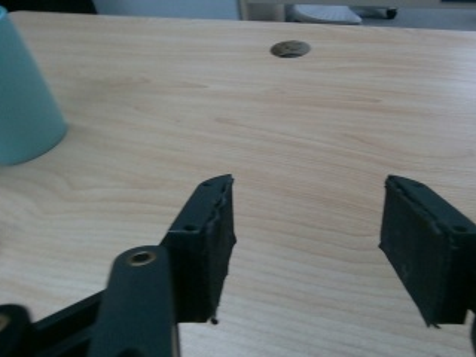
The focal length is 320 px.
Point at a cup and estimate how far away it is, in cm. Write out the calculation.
Pixel: (15, 122)
Opposite edges: (16, 31), (16, 162)
Apparent size = 162 - 31 = 131 px
Real size: about 10.2 cm
Distance = focal length * real size / apparent size = 320 * 10.2 / 131 = 24.9 cm
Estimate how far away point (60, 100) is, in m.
0.340
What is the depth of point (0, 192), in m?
0.245
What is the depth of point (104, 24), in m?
0.498
